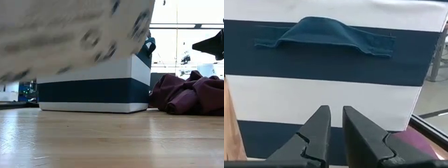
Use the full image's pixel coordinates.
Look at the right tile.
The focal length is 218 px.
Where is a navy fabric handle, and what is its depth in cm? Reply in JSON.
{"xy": [325, 32], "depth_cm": 21.0}
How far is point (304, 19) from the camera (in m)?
0.211
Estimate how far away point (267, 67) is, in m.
0.251
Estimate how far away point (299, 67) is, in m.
0.249
